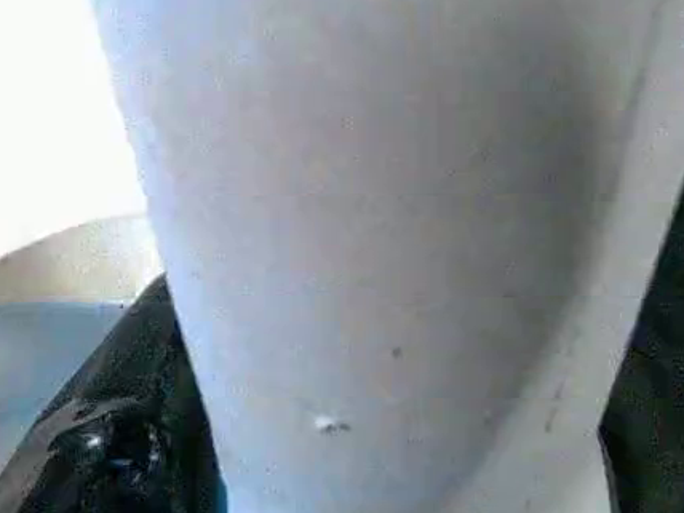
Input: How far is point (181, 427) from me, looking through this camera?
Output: 2.9 in.
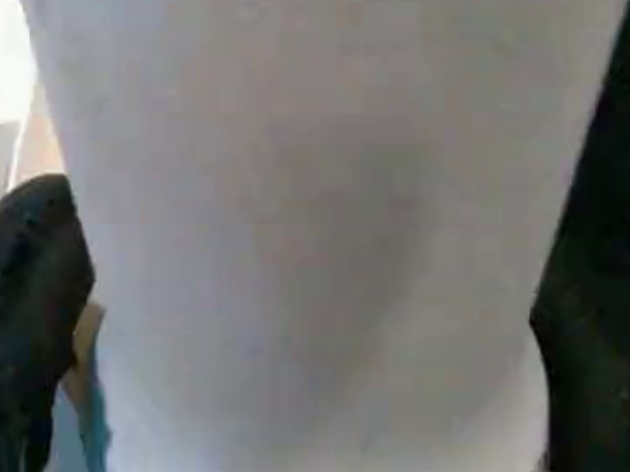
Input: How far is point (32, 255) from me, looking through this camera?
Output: 3.2 in.
